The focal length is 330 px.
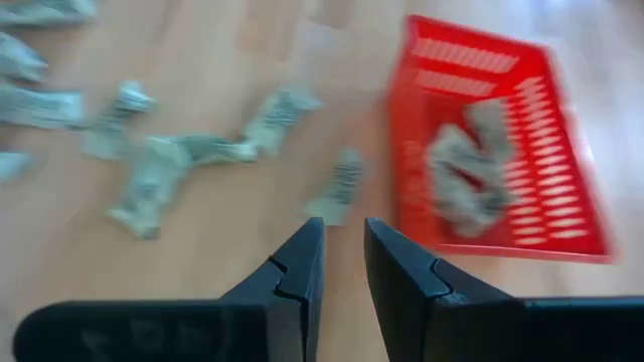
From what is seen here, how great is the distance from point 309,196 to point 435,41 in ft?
0.443

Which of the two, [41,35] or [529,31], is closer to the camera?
[41,35]

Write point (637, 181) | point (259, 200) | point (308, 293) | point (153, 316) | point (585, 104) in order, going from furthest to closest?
point (585, 104) → point (637, 181) → point (259, 200) → point (308, 293) → point (153, 316)

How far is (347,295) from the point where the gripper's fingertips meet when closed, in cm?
9.2

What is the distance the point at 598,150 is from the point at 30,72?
0.423 meters

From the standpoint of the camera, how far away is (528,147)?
229 mm

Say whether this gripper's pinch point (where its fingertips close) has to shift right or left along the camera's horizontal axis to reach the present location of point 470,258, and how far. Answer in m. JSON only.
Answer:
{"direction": "right", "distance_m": 0.088}

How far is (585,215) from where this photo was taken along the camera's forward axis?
19.0 cm

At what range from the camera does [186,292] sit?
0.169 meters

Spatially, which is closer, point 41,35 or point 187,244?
point 187,244

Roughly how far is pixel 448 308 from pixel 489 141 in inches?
8.36

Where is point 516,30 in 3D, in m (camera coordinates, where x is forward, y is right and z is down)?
(0.321, 0.194, -0.148)

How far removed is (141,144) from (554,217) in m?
0.253

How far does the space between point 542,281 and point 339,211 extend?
0.152m

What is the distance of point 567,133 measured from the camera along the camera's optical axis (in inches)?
8.17

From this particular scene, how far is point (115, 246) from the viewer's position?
0.169 meters

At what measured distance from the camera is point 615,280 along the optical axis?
0.237 m

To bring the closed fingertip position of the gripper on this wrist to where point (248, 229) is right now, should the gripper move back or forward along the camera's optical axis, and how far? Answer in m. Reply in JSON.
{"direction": "forward", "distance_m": 0.079}

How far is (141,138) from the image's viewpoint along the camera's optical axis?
19.3 centimetres

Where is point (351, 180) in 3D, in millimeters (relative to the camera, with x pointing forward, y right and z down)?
(205, 20, 0)

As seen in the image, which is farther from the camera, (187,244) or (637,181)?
(637,181)

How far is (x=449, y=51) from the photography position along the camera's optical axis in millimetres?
228

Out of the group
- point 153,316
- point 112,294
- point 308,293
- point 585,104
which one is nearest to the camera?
point 153,316

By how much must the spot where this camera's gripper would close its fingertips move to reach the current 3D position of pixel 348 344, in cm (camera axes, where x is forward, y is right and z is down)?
(6.9, 0.5, 7.1)

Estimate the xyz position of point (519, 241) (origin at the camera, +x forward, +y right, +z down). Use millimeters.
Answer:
(220, 135, 42)

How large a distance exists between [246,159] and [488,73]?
0.620ft

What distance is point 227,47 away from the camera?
0.761 ft
